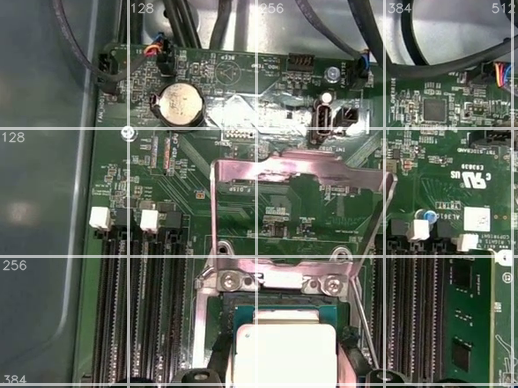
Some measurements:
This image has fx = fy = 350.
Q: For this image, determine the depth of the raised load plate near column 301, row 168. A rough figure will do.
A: 166 millimeters
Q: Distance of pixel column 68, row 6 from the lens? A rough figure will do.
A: 145 millimeters
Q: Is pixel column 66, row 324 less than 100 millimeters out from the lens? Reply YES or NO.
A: NO
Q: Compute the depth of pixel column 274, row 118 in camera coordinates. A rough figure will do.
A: 170 millimeters
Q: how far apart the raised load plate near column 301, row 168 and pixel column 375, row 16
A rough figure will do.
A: 99 millimeters
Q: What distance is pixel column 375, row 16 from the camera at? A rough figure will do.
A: 191 millimeters
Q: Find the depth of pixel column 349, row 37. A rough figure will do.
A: 190 millimeters
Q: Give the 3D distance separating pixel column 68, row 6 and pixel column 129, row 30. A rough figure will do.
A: 42 millimeters
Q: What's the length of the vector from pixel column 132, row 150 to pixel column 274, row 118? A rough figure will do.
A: 69 millimeters
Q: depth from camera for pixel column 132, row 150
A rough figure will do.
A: 166 millimeters
